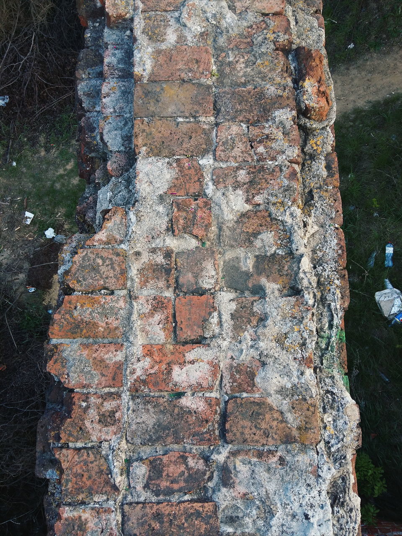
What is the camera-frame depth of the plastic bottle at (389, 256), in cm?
335.5
